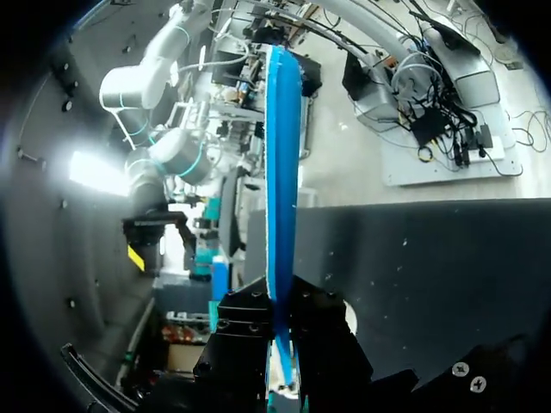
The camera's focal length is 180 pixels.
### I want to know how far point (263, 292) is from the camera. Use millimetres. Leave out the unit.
84

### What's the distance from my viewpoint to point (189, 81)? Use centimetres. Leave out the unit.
379.5

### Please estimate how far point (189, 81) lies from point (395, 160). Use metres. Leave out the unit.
5.650

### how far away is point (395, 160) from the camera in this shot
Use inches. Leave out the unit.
31.5

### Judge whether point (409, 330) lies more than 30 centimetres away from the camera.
no

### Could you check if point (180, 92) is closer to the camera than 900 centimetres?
yes

